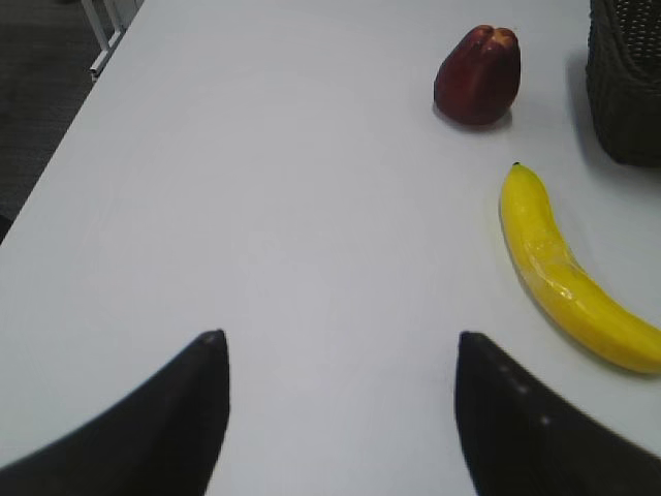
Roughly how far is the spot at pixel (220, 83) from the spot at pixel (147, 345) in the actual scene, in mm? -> Going straight from the spot at pixel (220, 83) to the spot at pixel (147, 345) covers 314 mm.
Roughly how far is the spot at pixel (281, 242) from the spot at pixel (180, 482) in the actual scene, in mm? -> Going straight from the spot at pixel (281, 242) to the spot at pixel (180, 482) covers 350 mm.
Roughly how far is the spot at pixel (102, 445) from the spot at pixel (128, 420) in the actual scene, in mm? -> Going straight from the spot at pixel (102, 445) to the spot at pixel (128, 420) covers 8 mm.
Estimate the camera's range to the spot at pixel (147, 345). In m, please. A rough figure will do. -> Seen from the camera, the spot at pixel (147, 345) lies at a depth of 0.38 m.
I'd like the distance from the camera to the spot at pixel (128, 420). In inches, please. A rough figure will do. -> The spot at pixel (128, 420) is at a depth of 3 in.
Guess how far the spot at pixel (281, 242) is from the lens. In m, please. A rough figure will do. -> In this image, the depth of the spot at pixel (281, 242) is roughly 0.44 m.
